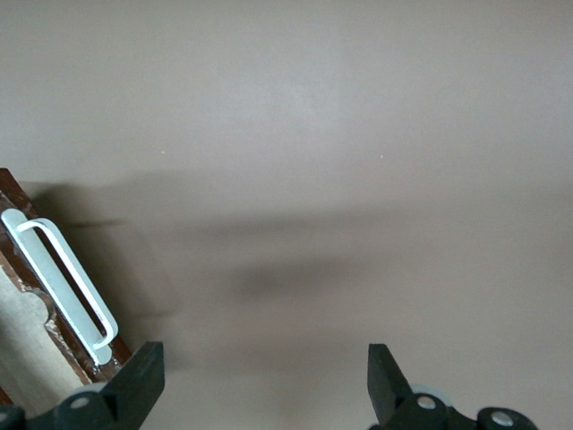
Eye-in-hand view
Operator: What's farther from the viewpoint: point <49, 388> or point <34, 180>?
Robot: Point <34, 180>
Operator: From the camera, how far is point <124, 12>? No need to be exact.
Robot: Approximately 50 centimetres
Operator: Guess how far point <360, 210> is from the lens. No need to be exact.
Robot: Approximately 57 centimetres
Operator: What distance is there between point <517, 100> and point <124, 12>? No need to be exact.
Robot: Approximately 60 centimetres
Operator: Looking at this photo, what's the depth of point <408, 136>? No need to be exact.
Robot: Approximately 54 centimetres
Operator: Point <517, 100>: less than 20 centimetres from camera? True or false?
Robot: False
Operator: Depth estimate for point <368, 237>, please. No need to be exact.
Robot: Approximately 58 centimetres
